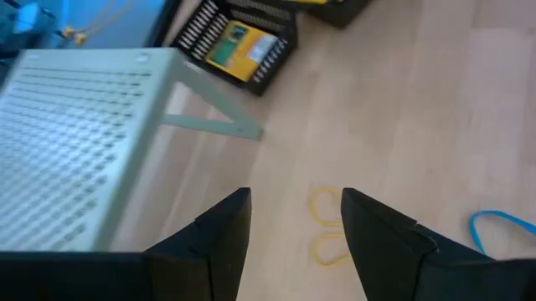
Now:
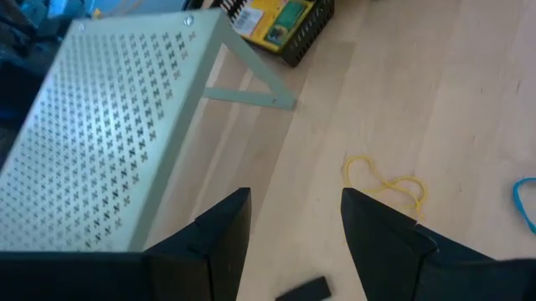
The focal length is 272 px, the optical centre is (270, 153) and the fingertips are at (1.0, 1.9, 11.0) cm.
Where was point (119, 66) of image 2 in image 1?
[71, 102]
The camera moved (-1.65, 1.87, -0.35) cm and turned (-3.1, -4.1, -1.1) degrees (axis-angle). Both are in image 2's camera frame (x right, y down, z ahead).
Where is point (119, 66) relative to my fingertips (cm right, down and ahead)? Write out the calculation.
Match in image 1: (71, 102)
Lens distortion: small
With the camera's turn undone = (71, 102) rotated by (3.1, 4.1, 1.1) degrees = (98, 86)
Parallax in x = 98 − 119 = -21 px
Pixels from centre = 98 − 270 = -172 px
Depth = (focal length × move right − pixels from centre × move ahead) ÷ parallax = (272 × (-1.65) − (-172) × (-0.35)) ÷ (-21) = (-448.8 − 60.2) ÷ (-21) = -509 ÷ (-21) = 24.2 cm
Right of the camera ≈ -13.6 cm
Down from the camera ≈ -7.8 cm
From the fingertips = (right, down, depth) − fingertips = (-13.6, -7.8, 24.2) − (1.0, 1.9, 11.0) = (-14.6, -9.7, 13.2) cm
Between the fingers? no
